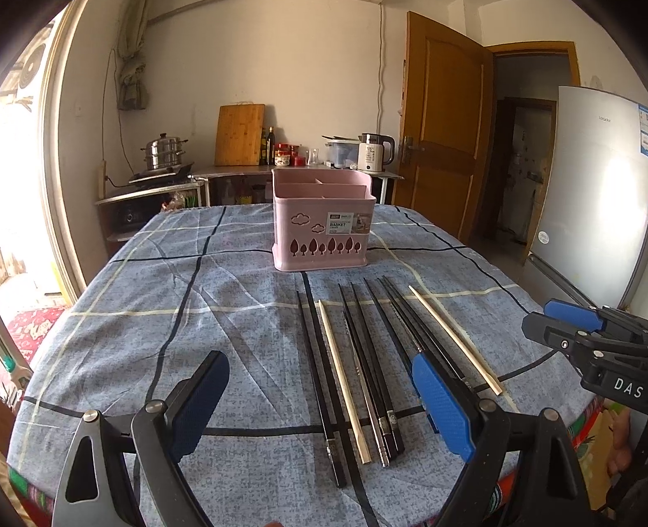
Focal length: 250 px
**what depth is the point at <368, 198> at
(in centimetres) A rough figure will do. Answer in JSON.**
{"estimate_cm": 39}

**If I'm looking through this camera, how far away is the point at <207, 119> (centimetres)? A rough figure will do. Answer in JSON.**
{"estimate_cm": 140}

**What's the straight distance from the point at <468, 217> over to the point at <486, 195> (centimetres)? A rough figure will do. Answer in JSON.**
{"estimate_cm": 125}

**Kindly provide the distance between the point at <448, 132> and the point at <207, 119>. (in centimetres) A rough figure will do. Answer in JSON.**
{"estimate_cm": 163}

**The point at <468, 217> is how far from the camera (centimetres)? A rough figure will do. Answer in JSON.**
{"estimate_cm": 175}

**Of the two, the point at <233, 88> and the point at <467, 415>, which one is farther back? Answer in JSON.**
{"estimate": "point at <233, 88>"}

